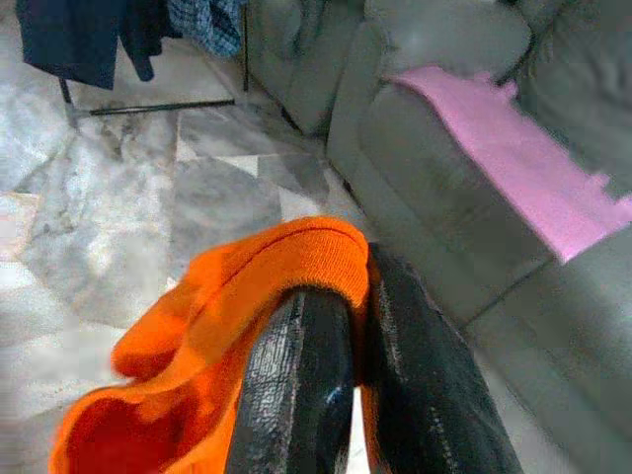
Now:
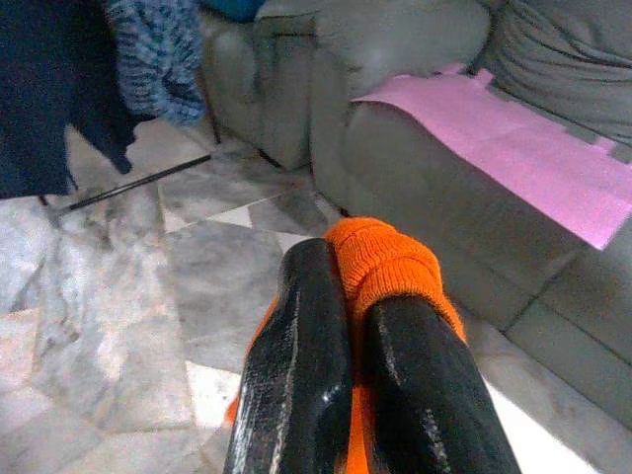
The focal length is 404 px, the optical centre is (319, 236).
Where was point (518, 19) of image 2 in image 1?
[556, 44]
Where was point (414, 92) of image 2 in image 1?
[440, 84]
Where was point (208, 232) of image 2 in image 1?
[215, 170]
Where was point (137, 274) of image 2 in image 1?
[140, 189]
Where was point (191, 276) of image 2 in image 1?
[189, 204]
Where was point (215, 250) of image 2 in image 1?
[218, 187]
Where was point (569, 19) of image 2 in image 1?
[602, 56]
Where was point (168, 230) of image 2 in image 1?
[178, 158]
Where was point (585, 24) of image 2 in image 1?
[615, 64]
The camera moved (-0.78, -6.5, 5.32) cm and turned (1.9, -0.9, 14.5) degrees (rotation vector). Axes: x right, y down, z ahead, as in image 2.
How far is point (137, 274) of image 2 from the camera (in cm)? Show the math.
In image 1: (140, 189)
Lens distortion: small
With the camera's turn undone = (140, 189) rotated by (-1.9, 0.9, -14.5) degrees = (143, 248)
Disparity in y = 248 − 274 = -26 px
Pixels from centre = 248 − 236 = 12 px
Depth = (focal length × move down − pixels from centre × move ahead) ÷ disparity = (404 × (-6.5) − 12 × 5.32) ÷ (-26) = (-2626 − 63.84) ÷ (-26) = -2689.84 ÷ (-26) = 103.5 cm
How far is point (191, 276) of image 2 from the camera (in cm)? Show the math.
In image 1: (189, 204)
Lens distortion: small
With the camera's turn undone = (189, 204) rotated by (-1.9, 0.9, -14.5) degrees = (194, 250)
Disparity in y = 250 − 276 = -26 px
Pixels from centre = 250 − 236 = 14 px
Depth = (focal length × move down − pixels from centre × move ahead) ÷ disparity = (404 × (-6.5) − 14 × 5.32) ÷ (-26) = (-2626 − 74.48) ÷ (-26) = -2700.48 ÷ (-26) = 103.9 cm
